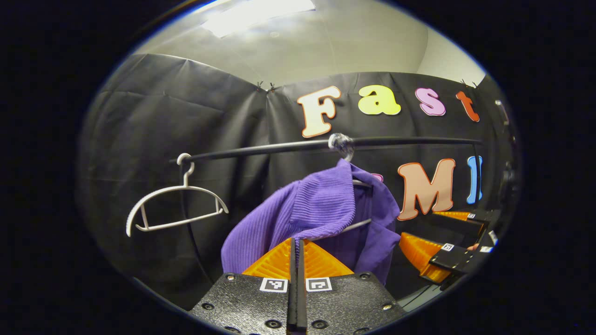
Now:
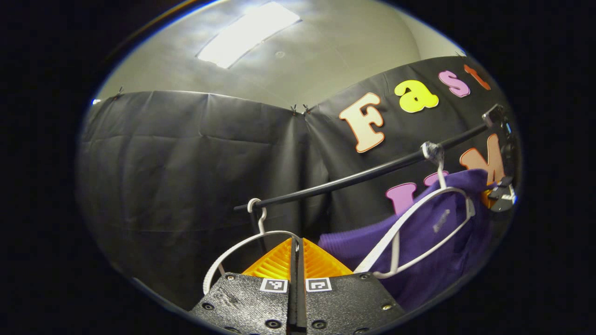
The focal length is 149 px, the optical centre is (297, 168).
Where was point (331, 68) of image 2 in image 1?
[317, 57]
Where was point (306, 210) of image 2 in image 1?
[240, 179]
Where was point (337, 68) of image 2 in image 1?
[323, 59]
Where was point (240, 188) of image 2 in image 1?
[183, 146]
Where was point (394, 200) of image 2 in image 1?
hidden
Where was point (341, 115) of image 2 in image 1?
[299, 100]
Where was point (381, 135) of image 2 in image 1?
[328, 126]
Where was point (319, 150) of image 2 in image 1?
[269, 127]
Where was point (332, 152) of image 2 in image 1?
[278, 131]
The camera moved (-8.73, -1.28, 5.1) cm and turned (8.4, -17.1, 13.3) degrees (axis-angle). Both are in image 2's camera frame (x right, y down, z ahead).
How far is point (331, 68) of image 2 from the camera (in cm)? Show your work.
Same point in image 1: (317, 57)
Lens distortion: too large to triangulate
Depth by eye ≈ 122.5 cm
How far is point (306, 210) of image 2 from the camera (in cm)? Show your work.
Same point in image 1: (240, 179)
Lens distortion: too large to triangulate
Depth by eye ≈ 69.2 cm
